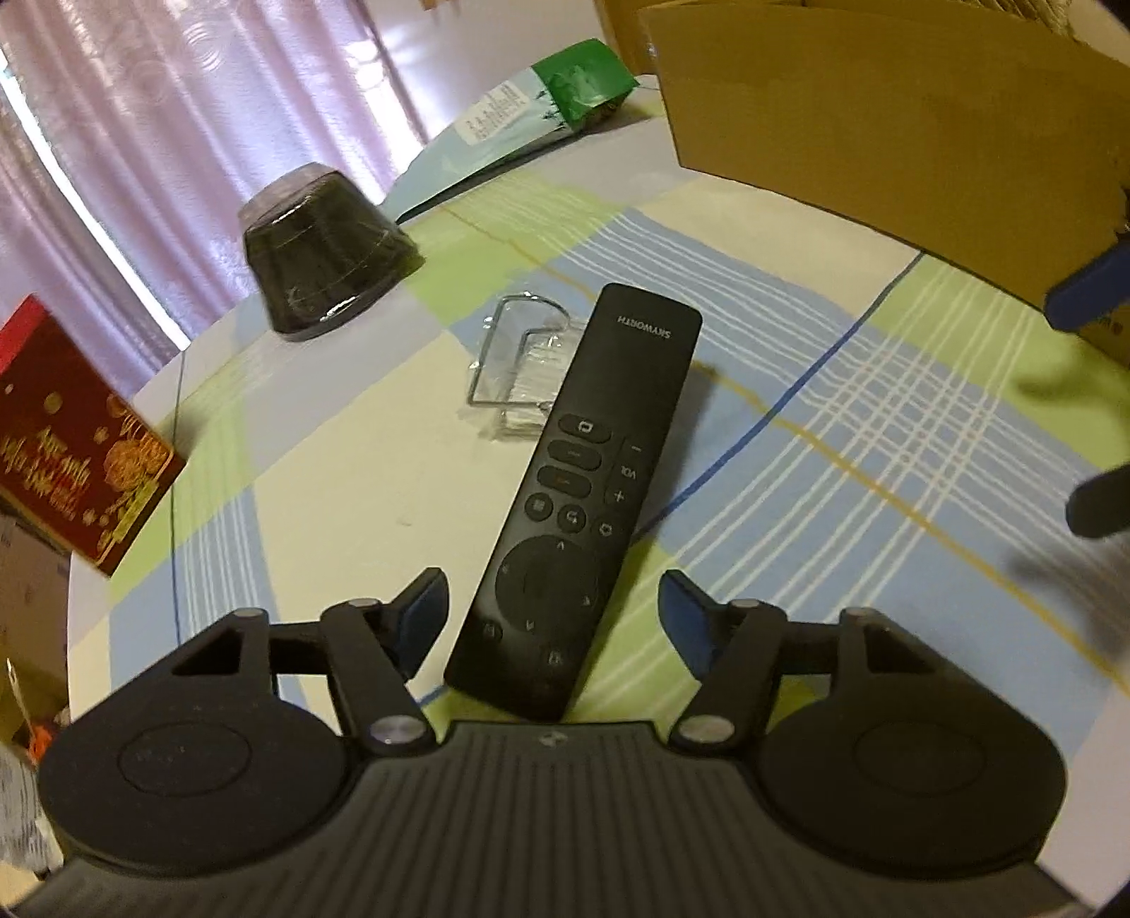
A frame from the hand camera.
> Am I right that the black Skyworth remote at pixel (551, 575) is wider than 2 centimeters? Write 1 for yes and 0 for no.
1
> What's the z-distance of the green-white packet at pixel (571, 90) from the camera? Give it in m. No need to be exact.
0.40
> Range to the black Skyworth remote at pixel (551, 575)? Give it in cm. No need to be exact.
16
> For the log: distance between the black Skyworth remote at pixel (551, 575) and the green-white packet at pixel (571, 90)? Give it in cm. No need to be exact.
44
